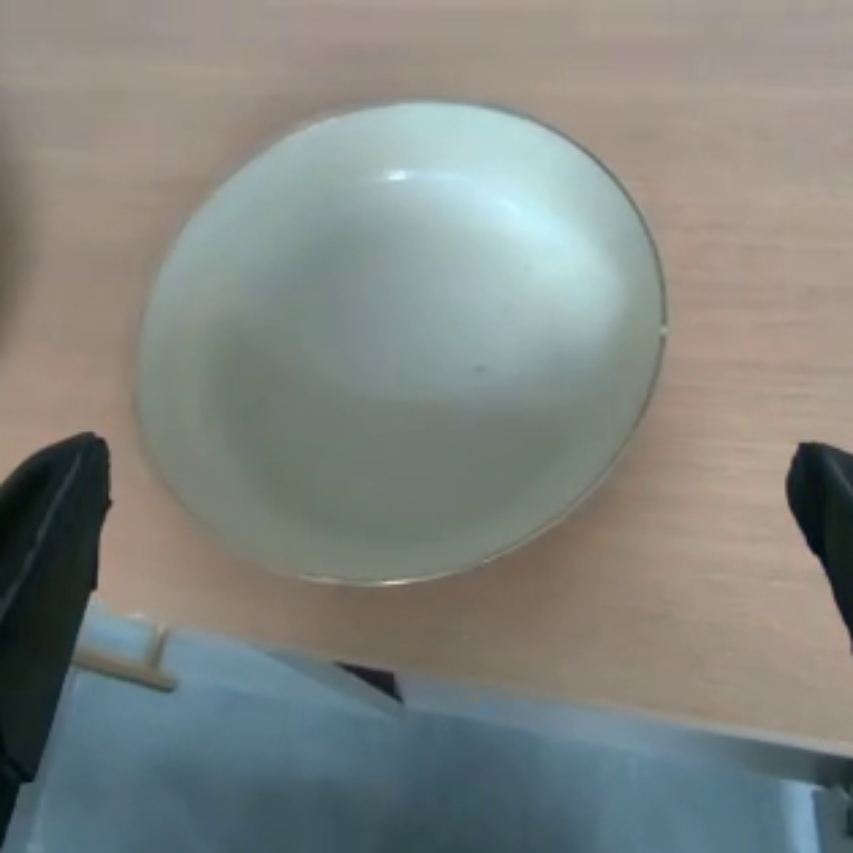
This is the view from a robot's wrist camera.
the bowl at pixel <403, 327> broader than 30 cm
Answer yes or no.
no

